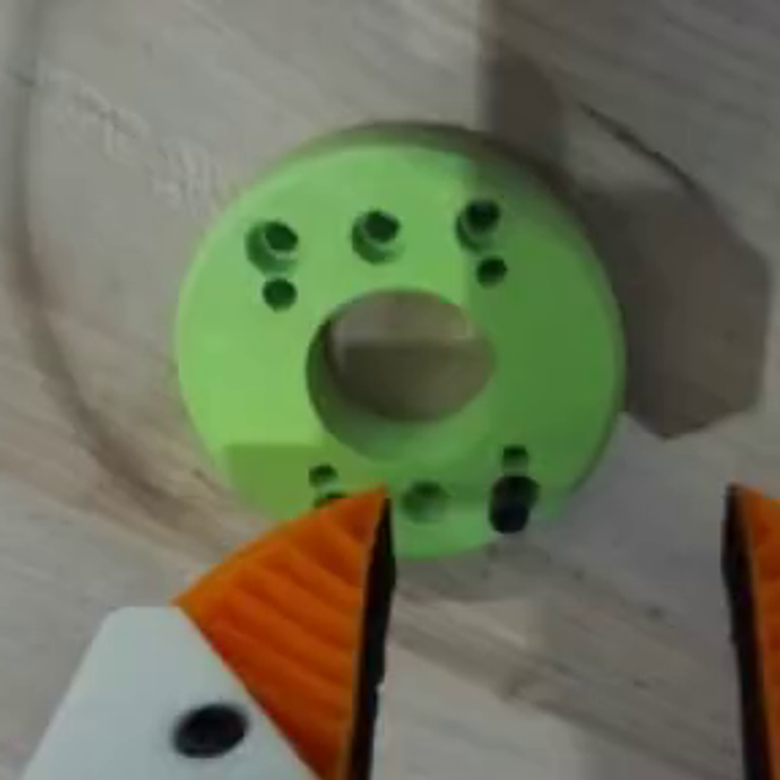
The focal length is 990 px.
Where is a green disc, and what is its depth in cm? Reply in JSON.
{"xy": [396, 215], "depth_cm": 17.8}
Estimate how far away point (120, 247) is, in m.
0.199
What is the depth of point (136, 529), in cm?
23.3
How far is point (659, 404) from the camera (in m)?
0.222
